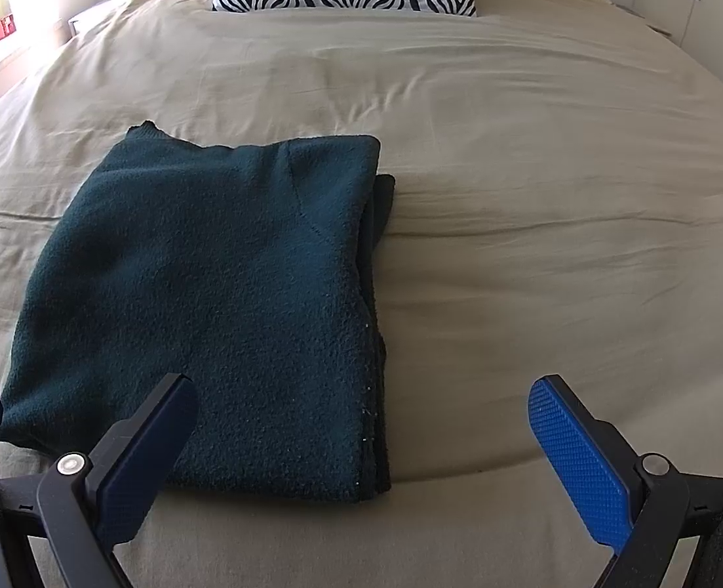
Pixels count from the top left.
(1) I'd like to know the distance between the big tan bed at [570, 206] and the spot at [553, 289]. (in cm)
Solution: 10.1
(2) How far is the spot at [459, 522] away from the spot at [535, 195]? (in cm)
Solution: 26.6
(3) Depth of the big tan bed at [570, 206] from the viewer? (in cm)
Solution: 31.6
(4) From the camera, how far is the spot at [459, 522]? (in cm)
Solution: 17.7
